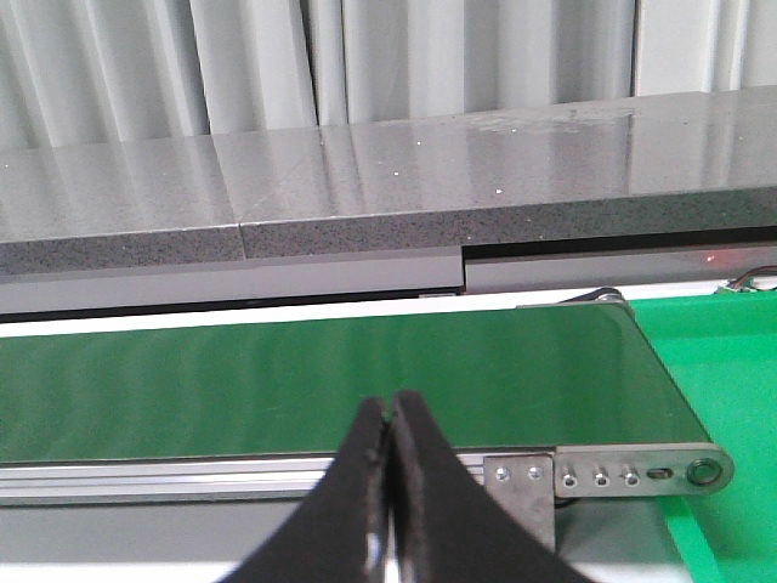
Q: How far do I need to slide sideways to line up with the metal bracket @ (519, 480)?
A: right: 6.2 cm
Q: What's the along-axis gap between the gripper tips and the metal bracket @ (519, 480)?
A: 14.5 cm
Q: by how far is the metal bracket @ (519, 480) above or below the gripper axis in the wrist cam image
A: down: 12.7 cm
